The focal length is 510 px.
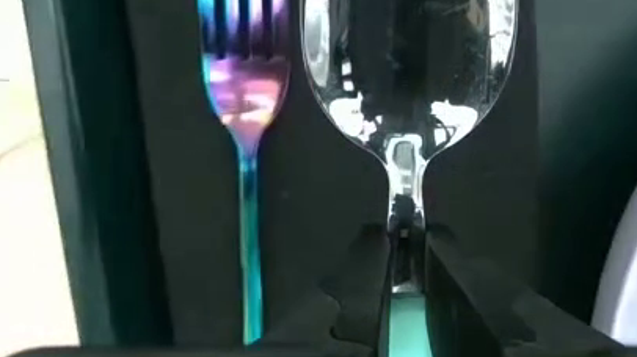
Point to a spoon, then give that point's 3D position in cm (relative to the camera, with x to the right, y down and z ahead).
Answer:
(399, 16), at (1.5, -3.0, 9.2)

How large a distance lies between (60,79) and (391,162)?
9.6 centimetres

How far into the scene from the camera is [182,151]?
15.8cm

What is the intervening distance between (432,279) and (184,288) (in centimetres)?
10.3

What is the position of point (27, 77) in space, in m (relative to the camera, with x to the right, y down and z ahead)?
(-0.089, -0.031, 0.162)

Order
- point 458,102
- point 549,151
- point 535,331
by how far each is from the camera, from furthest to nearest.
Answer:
1. point 549,151
2. point 458,102
3. point 535,331

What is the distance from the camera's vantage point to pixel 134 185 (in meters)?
0.157

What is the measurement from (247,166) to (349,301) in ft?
0.306

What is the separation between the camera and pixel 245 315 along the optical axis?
0.168 meters

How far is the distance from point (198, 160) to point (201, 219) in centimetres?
1.9

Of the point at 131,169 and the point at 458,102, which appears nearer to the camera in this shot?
the point at 458,102

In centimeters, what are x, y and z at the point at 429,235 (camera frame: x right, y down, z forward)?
(2.1, 1.1, 9.7)

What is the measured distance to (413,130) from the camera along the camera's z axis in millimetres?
99

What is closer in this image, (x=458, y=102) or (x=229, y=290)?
(x=458, y=102)

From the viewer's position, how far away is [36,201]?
0.169 meters

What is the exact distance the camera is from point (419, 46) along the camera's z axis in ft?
0.304

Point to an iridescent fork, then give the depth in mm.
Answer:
[243, 79], 153 mm

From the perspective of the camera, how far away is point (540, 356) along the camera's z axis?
0.053m

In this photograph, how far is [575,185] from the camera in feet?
0.552
